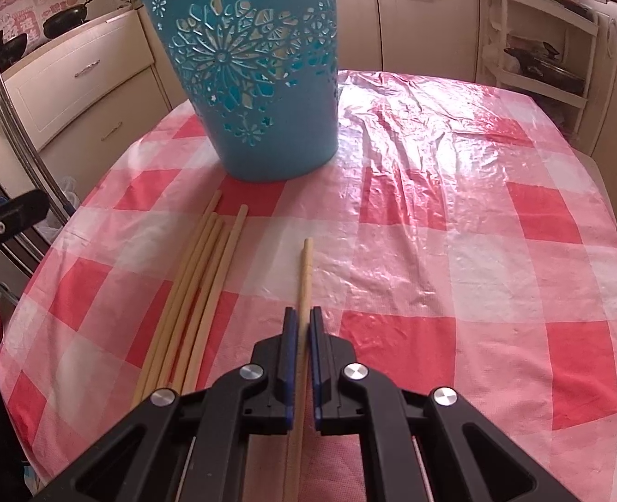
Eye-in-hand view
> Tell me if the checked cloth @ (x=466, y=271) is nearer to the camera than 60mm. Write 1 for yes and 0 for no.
0
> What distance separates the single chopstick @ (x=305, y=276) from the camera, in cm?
14.6
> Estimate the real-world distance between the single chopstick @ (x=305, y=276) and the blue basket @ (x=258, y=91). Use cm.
10.7
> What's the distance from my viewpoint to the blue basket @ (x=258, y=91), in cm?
14.3
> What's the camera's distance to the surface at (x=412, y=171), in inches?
7.4
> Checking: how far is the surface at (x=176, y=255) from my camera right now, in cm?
17.1
